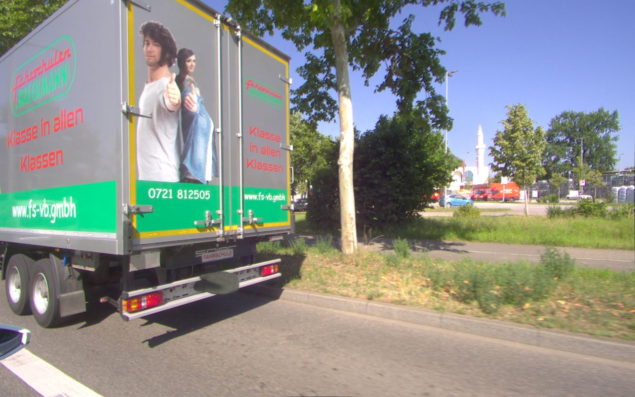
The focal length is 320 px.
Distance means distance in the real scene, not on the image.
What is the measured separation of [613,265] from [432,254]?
3.81 meters

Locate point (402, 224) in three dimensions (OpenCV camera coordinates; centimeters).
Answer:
(356, 80, 1367)

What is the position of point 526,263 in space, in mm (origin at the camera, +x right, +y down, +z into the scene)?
(4333, 1179, 6749)

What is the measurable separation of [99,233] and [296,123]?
296 cm

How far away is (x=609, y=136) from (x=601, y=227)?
306 ft

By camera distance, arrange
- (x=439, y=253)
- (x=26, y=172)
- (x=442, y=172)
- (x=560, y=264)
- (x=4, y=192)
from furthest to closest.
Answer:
(x=442, y=172), (x=439, y=253), (x=560, y=264), (x=4, y=192), (x=26, y=172)

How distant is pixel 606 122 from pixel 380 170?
97.2 meters

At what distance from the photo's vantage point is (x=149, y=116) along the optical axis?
10.1 feet

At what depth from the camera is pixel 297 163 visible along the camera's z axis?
498 centimetres

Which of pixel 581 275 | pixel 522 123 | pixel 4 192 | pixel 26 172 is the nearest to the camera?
pixel 26 172

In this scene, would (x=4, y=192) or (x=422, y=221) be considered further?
(x=422, y=221)

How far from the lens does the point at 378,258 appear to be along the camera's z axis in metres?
7.92

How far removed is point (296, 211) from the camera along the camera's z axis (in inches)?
194

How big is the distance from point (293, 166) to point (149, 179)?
1.96m

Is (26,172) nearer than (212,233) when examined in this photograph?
No

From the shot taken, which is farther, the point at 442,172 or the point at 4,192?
the point at 442,172

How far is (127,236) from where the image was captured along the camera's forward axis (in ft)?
9.92

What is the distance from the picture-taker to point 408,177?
13.3 m

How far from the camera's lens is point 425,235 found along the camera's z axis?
479 inches

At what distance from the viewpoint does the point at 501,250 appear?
936 cm

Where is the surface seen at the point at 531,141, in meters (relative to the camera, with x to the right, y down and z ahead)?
(12.07, -3.41, 18.32)

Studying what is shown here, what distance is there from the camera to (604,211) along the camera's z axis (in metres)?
13.9

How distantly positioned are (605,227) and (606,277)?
599cm
